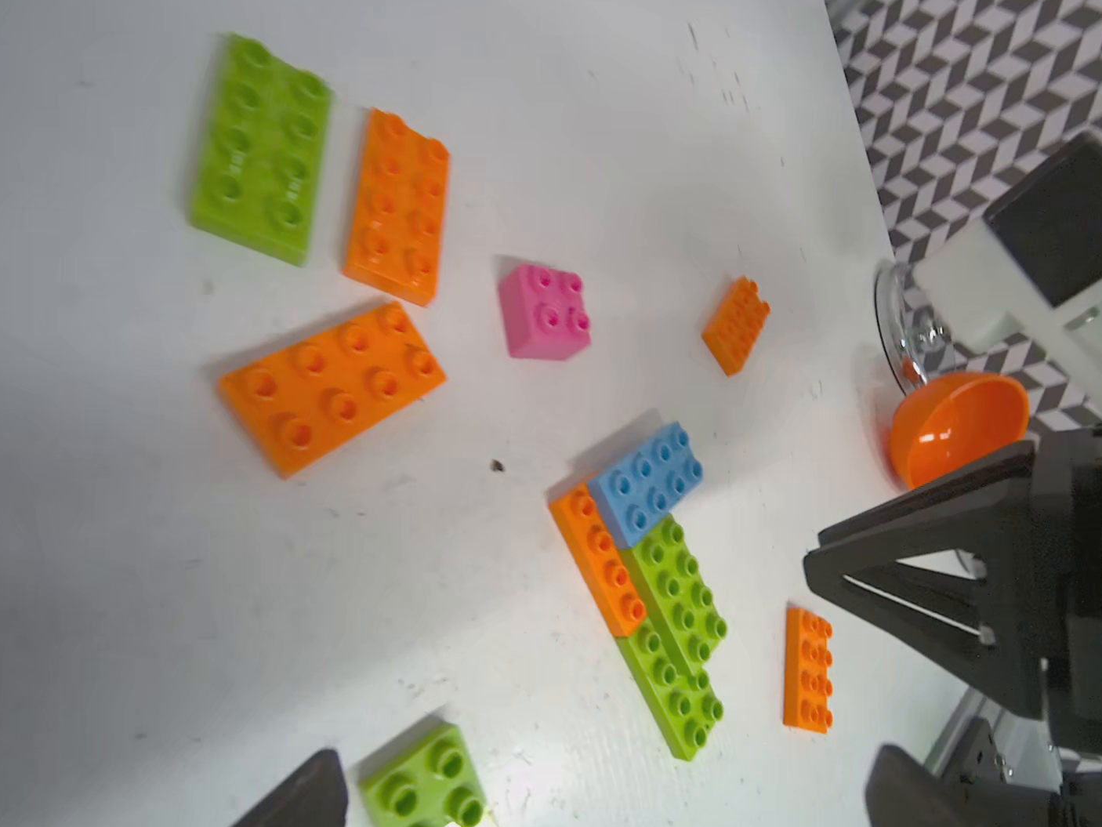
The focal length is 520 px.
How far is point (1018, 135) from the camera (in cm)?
55.1
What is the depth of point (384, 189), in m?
0.194
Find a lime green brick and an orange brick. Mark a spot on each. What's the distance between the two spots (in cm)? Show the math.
Lime green brick: pixel (272, 101), depth ≈ 17.4 cm
Orange brick: pixel (324, 389), depth ≈ 16.8 cm
Difference in the image plane ≈ 9.2 cm
Depth difference = 17.4 − 16.8 = 0.6 cm
Total distance = √(difference in the image plane² + depth difference²) = √(9.2² + 0.6²) = 9.2 cm
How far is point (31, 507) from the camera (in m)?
0.129
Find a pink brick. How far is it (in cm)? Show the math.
Pixel: (544, 313)
Opposite edges: (504, 318), (583, 305)
Size in pixels = √((583 − 504)² + (318 − 305)²) = 80 px
Physical size ≈ 3.6 cm
Depth = focal length × physical size ÷ size in pixels = 520 × 3.6 ÷ 80 = 23.4 cm
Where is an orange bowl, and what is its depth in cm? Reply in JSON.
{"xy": [962, 415], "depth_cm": 44.8}
